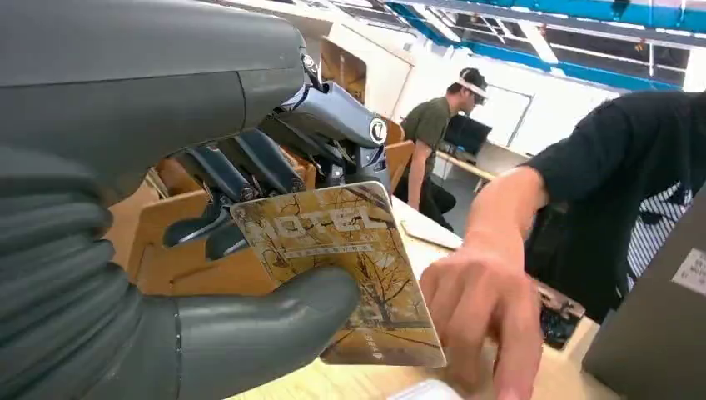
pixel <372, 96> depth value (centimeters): 62.1
